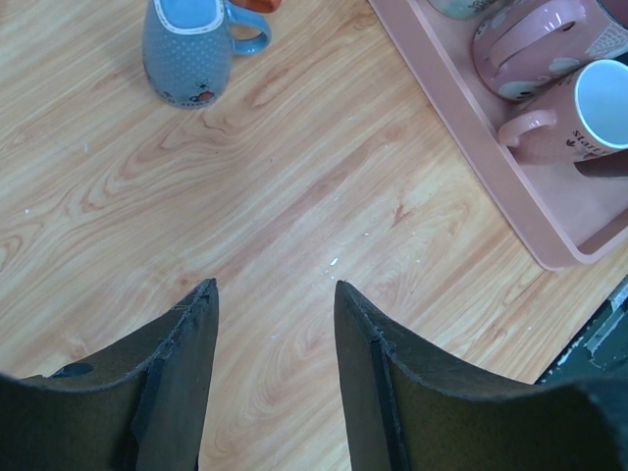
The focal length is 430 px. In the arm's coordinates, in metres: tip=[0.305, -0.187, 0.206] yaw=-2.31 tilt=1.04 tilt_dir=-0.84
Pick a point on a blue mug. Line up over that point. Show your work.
Blue mug: pixel (189, 43)
Spot straight below the gripper: (232, 294)
Gap right in the image: about -0.038 m
Gap up in the image: about 0.157 m
Image right, in the arm's axes = (cos(yaw), sin(yaw)) = (cos(-2.31), sin(-2.31)) = (-0.674, -0.739)
Image up, in the arm's axes = (-sin(yaw), cos(yaw)) = (0.739, -0.674)
Move = gap right * image right + gap up * image up = -0.038 * (-0.674, -0.739) + 0.157 * (0.739, -0.674) = (0.142, -0.078) m
Goal = tip + move = (0.305, -0.187) + (0.142, -0.078) = (0.447, -0.265) m
Length of the move = sqrt(0.142^2 + (-0.078)^2) = 0.162 m
Lined up to begin with (within 0.02 m)? 0.162 >= 0.02, so no
